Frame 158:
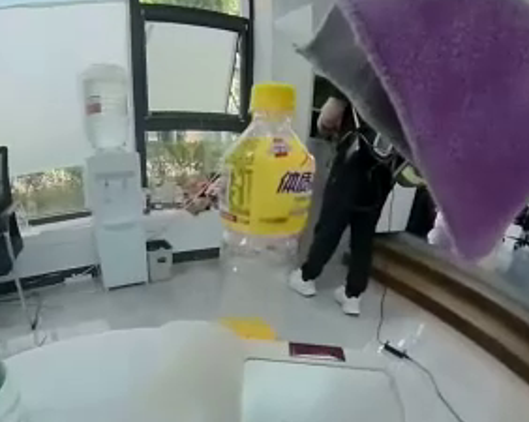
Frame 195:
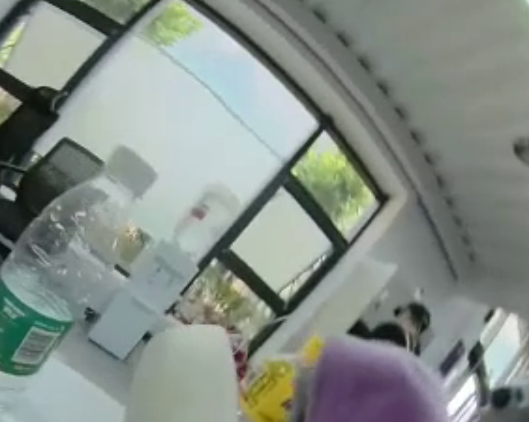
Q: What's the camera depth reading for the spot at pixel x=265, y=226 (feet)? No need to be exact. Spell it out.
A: Nine feet
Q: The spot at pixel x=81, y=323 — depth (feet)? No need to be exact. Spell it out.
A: Five feet
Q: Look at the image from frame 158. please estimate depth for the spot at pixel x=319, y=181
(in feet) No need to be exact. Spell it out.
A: Seven feet
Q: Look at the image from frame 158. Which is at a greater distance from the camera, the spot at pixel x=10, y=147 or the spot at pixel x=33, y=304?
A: The spot at pixel x=10, y=147
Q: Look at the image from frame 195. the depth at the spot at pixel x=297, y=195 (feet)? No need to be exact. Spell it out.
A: Nine feet
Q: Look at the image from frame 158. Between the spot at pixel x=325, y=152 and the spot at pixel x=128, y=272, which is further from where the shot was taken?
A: The spot at pixel x=325, y=152
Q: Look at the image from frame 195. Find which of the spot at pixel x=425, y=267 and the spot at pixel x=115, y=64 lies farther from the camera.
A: The spot at pixel x=425, y=267
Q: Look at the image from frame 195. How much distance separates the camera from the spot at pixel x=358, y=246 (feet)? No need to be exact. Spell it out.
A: Nine feet
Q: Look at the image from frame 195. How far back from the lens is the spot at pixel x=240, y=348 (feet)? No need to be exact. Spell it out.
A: Eight feet
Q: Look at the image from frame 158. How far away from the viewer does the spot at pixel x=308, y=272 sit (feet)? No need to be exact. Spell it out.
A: Six feet
